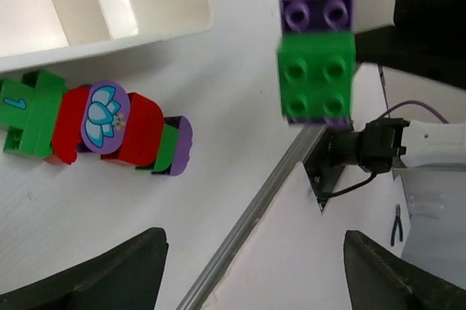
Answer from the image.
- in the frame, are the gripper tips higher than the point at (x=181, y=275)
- Yes.
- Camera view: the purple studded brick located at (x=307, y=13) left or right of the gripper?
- Right.
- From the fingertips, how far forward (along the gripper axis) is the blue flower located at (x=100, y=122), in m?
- ~0.159 metres.
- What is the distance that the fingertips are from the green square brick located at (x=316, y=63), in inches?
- ~2.9 inches.
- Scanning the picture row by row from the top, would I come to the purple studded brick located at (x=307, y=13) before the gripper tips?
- Yes.
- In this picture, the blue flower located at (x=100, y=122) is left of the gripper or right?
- Left.
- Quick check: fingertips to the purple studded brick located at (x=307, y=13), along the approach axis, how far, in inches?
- ~2.9 inches.
